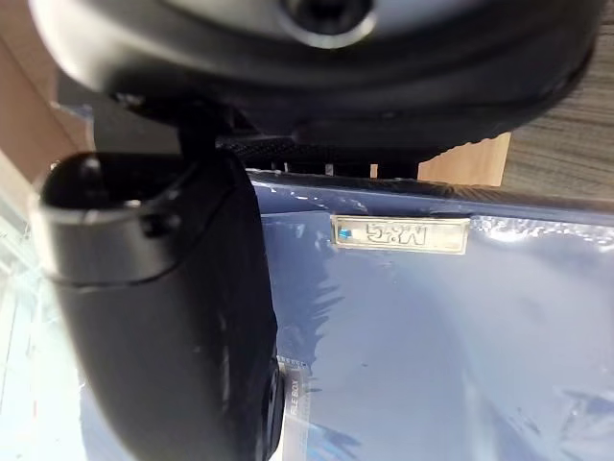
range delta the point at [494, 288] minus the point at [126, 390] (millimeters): 28
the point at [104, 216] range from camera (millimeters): 49
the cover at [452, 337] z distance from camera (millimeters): 106
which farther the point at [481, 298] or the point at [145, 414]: point at [481, 298]
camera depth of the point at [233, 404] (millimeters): 72
